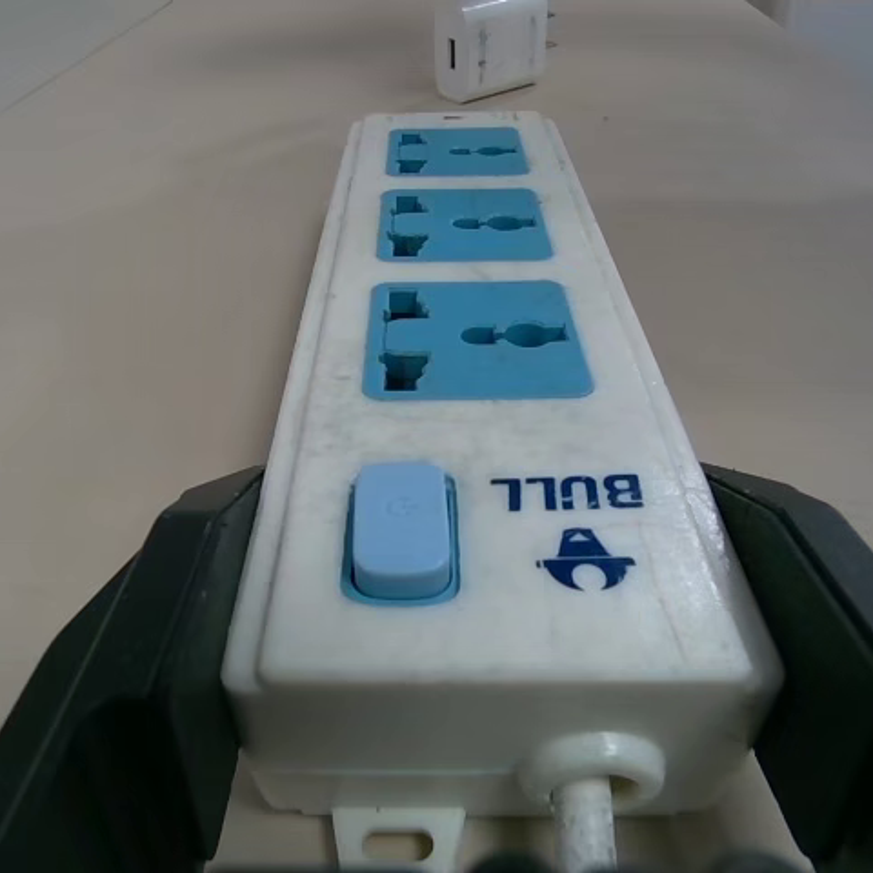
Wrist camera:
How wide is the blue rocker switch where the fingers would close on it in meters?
0.012 m

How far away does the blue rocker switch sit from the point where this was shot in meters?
0.078 m

